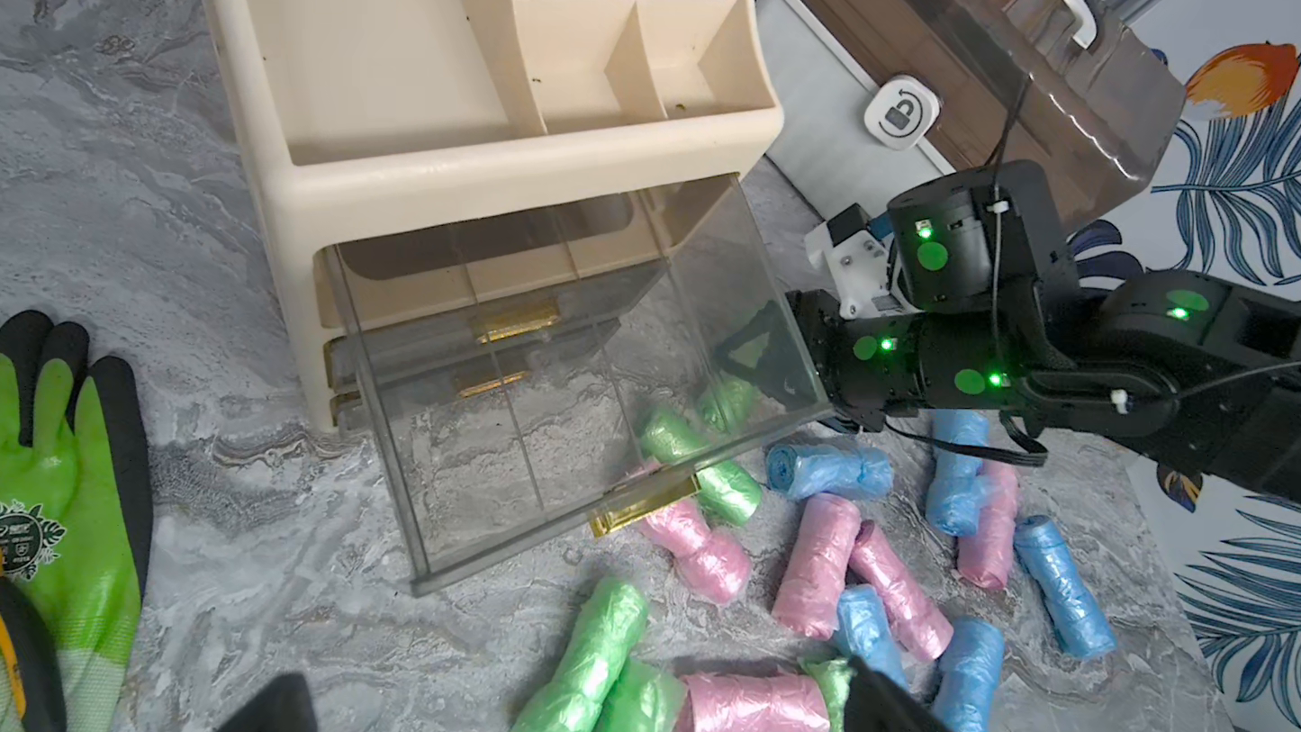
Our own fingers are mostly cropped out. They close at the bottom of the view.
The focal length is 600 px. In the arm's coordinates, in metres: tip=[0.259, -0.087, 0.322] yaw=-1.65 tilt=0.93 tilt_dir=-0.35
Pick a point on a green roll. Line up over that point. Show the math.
Green roll: at (558, 717)
Going straight down, the gripper lands at: (408, 667)
Gap right in the picture ≈ 0.087 m
Gap up in the picture ≈ -0.025 m
Picture right, in the arm's axes = (cos(yaw), sin(yaw)) = (cos(-1.65), sin(-1.65)) = (-0.079, -0.997)
Picture up, in the arm's axes = (-sin(yaw), cos(yaw)) = (0.997, -0.079)
Move = gap right · picture right + gap up · picture up = 0.087 · (-0.079, -0.997) + (-0.025) · (0.997, -0.079) = (-0.032, -0.085) m
Target = tip + move = (0.259, -0.087) + (-0.032, -0.085) = (0.227, -0.172) m
Distance to move = √((-0.032)² + (-0.085)²) = 0.091 m
Lined up before moving (within 0.02 m)? 0.091 ≥ 0.02, so no
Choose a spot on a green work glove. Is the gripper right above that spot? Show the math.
Green work glove: at (36, 420)
Going straight down, the gripper lands at: (408, 667)
Gap right in the picture ≈ -0.212 m
Gap up in the picture ≈ 0.117 m
Picture right, in the arm's axes = (cos(yaw), sin(yaw)) = (cos(-1.65), sin(-1.65)) = (-0.079, -0.997)
Picture up, in the arm's axes = (-sin(yaw), cos(yaw)) = (0.997, -0.079)
Move = gap right · picture right + gap up · picture up = -0.212 · (-0.079, -0.997) + 0.117 · (0.997, -0.079) = (0.133, 0.202) m
Target = tip + move = (0.259, -0.087) + (0.133, 0.202) = (0.392, 0.115) m
Distance to move = √(0.133² + 0.202²) = 0.242 m
Lined up (within 0.02 m)? 0.242 ≥ 0.02, so no
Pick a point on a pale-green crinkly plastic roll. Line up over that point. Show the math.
Pale-green crinkly plastic roll: at (733, 488)
Going straight down, the gripper lands at: (408, 667)
Gap right in the picture ≈ 0.218 m
Gap up in the picture ≈ 0.112 m
Picture right, in the arm's axes = (cos(yaw), sin(yaw)) = (cos(-1.65), sin(-1.65)) = (-0.079, -0.997)
Picture up, in the arm's axes = (-sin(yaw), cos(yaw)) = (0.997, -0.079)
Move = gap right · picture right + gap up · picture up = 0.218 · (-0.079, -0.997) + 0.112 · (0.997, -0.079) = (0.094, -0.226) m
Target = tip + move = (0.259, -0.087) + (0.094, -0.226) = (0.353, -0.313) m
Distance to move = √(0.094² + (-0.226)²) = 0.245 m
Lined up before moving (within 0.02 m)? 0.245 ≥ 0.02, so no
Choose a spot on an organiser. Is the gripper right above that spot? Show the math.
Organiser: at (486, 38)
Going straight down, the gripper lands at: (408, 667)
Gap right in the picture ≈ -0.015 m (as if seen from straight overhead; perspective puts the point's pixel right of the landing spot)
Gap up in the picture ≈ 0.213 m
Picture right, in the arm's axes = (cos(yaw), sin(yaw)) = (cos(-1.65), sin(-1.65)) = (-0.079, -0.997)
Picture up, in the arm's axes = (-sin(yaw), cos(yaw)) = (0.997, -0.079)
Move = gap right · picture right + gap up · picture up = -0.015 · (-0.079, -0.997) + 0.213 · (0.997, -0.079) = (0.214, -0.002) m
Target = tip + move = (0.259, -0.087) + (0.214, -0.002) = (0.473, -0.089) m
Distance to move = √(0.214² + (-0.002)²) = 0.214 m
Lined up (within 0.02 m)? 0.214 ≥ 0.02, so no
